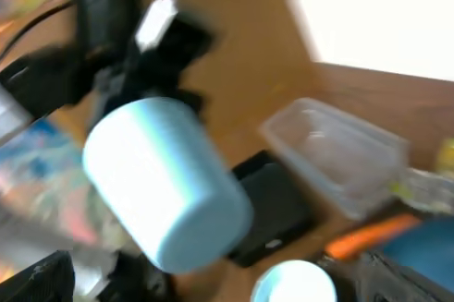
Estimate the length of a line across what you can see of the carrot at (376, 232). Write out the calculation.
Real size: about 13.7 cm
Endpoints: (329, 256), (411, 215)
Size in pixels = sqrt((411 - 329)^2 + (256 - 215)^2) = 92 px
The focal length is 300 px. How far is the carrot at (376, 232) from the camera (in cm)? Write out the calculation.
Distance = focal length * real size / size in pixels = 300 * 13.7 / 92 = 44.7 cm
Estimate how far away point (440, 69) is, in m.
0.633
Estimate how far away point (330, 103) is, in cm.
81.4
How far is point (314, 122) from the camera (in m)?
0.732
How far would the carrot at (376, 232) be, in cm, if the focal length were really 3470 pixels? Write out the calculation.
Distance = focal length * real size / size in pixels = 3470 * 13.7 / 92 = 516.7 cm
